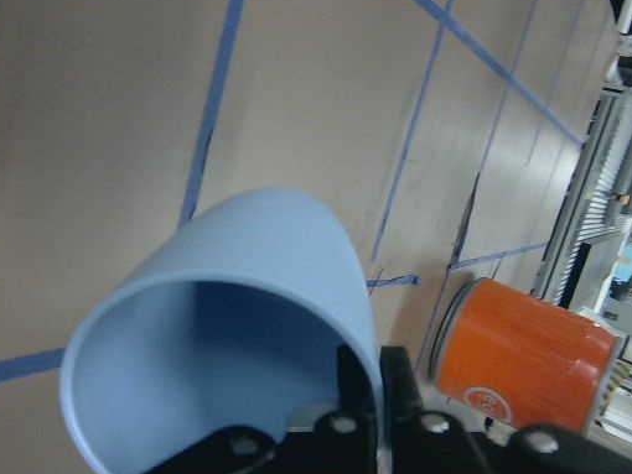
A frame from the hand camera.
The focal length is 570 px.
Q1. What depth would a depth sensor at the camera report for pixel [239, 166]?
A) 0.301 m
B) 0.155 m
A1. A

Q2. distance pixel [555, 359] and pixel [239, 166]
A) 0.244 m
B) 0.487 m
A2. B

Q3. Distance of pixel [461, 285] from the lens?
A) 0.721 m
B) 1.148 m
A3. A

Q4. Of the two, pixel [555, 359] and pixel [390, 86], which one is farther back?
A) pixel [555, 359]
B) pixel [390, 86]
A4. A

